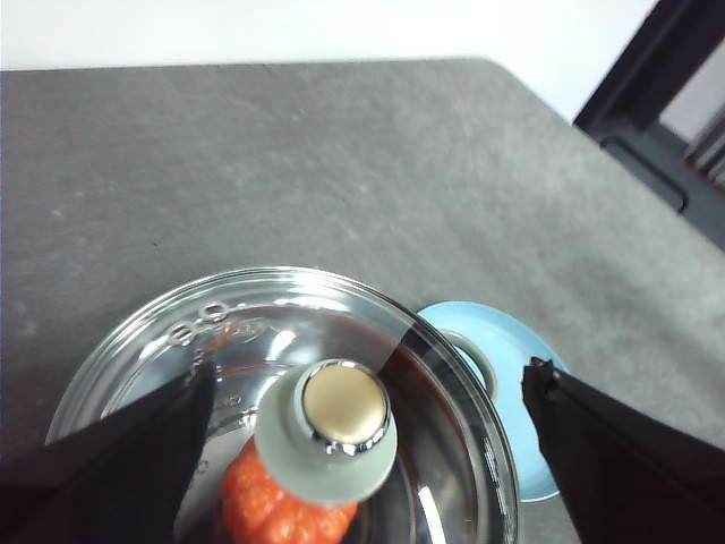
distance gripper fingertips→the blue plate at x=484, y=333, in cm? I'd put it at 43.6 cm.
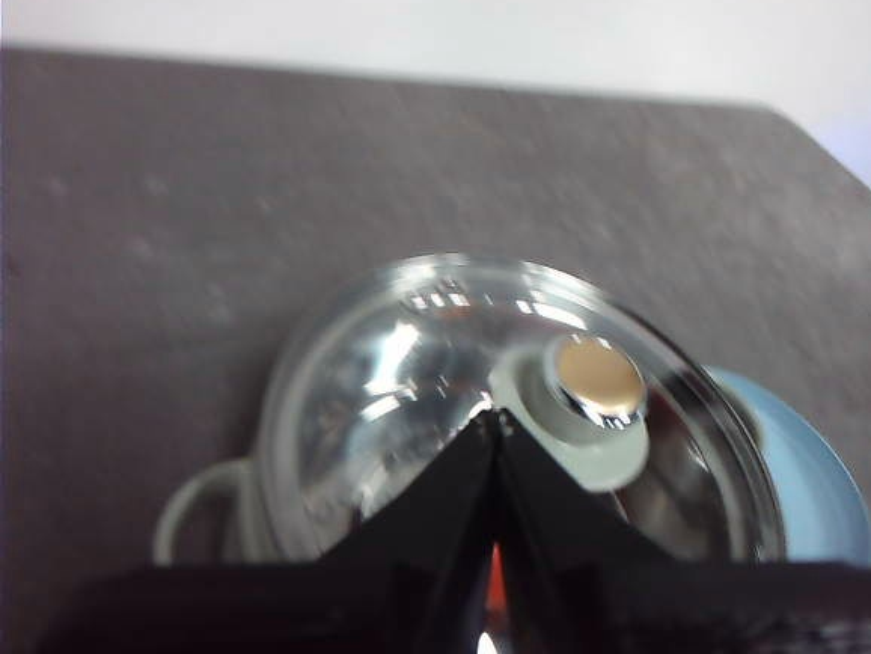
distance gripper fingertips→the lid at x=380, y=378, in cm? I'd put it at 22.2 cm.
